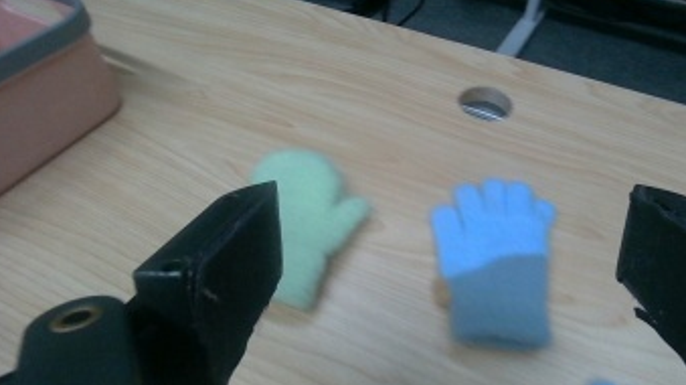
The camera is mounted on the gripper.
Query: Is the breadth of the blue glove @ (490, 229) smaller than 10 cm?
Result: Yes
